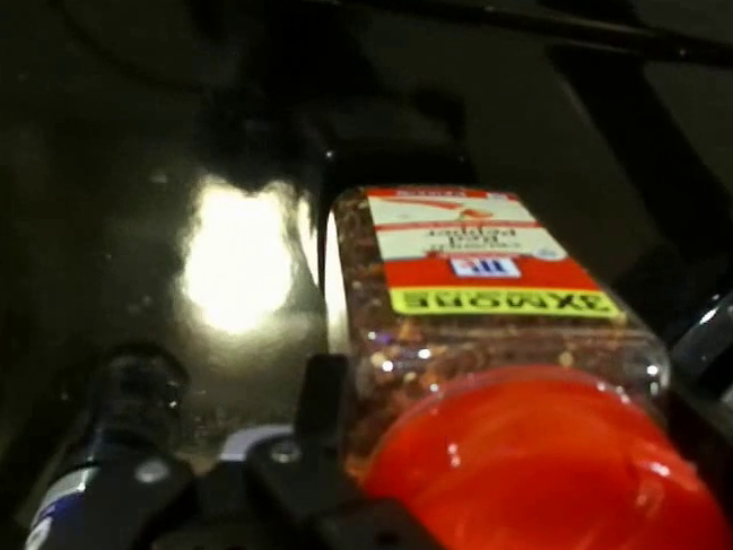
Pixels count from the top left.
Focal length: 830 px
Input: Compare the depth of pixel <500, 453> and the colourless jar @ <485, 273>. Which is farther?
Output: I think the colourless jar @ <485, 273>.
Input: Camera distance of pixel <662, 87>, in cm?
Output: I'd say 27.1 cm.
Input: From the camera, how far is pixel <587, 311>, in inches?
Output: Roughly 6.1 in.
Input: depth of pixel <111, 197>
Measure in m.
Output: I'd say 0.260 m.
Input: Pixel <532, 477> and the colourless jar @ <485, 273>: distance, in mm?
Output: Best guess: 59 mm.
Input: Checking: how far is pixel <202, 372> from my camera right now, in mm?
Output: About 286 mm from the camera.
